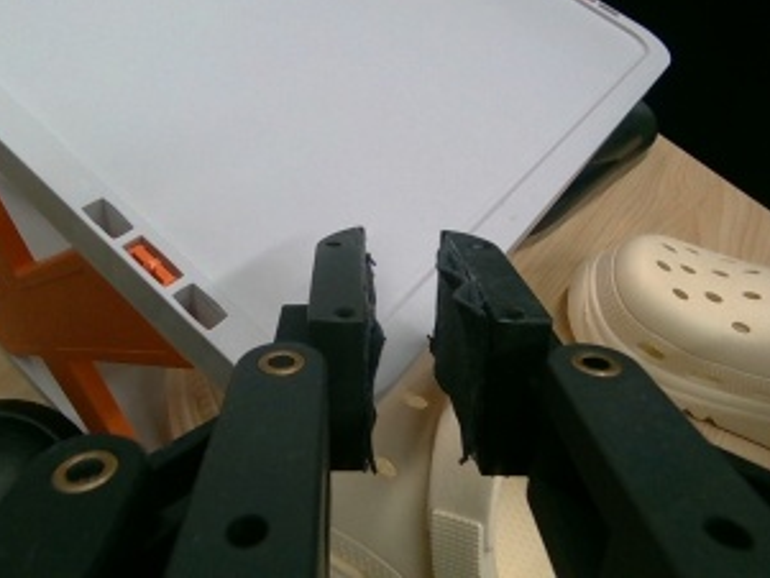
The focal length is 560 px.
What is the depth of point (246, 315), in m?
0.09
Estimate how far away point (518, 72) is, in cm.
18.9
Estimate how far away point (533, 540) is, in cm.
27.1
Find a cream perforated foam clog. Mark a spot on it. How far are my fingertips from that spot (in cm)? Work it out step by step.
Where the fingertips would meet: at (397, 281), depth ≈ 11.2 cm
Cream perforated foam clog: at (755, 338), depth ≈ 30.2 cm
Ahead = object depth - fingertip depth = 30.2 - 11.2 = 19.0 cm
Right of the fingertips ≈ 21.4 cm
Down from the fingertips ≈ 3.5 cm
Straight-line distance = √(ahead² + right² + down²) = √(19.0² + 21.4² + 3.5²) = 28.8 cm
